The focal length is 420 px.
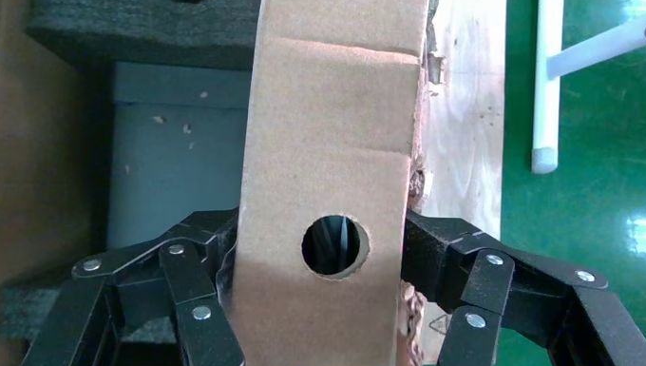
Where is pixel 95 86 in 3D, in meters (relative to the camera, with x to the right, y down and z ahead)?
(-0.234, -0.099, 0.408)

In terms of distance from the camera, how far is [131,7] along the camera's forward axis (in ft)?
1.04

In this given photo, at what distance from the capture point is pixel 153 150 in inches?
15.73

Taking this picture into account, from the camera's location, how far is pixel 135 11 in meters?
0.32

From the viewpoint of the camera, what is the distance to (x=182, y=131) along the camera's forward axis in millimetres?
404

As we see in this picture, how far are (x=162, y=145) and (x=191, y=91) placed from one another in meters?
0.06

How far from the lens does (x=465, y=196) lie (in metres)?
0.46

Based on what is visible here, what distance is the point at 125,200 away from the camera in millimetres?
399

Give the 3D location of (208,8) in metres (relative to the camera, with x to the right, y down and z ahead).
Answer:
(-0.094, -0.143, 0.331)

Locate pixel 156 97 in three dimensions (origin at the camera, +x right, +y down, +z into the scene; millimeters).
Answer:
(-163, -83, 393)

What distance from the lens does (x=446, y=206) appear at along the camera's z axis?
453 mm

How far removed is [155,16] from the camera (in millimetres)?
322

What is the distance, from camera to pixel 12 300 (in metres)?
0.31

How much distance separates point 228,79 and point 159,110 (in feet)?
0.25
